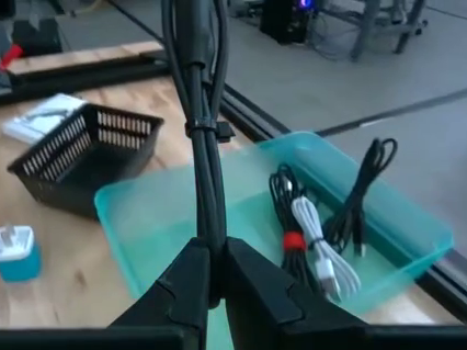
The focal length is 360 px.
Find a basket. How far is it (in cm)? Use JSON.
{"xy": [93, 153], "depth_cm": 46.2}
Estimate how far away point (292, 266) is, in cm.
32.6
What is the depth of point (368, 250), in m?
0.352
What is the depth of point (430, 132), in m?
2.159
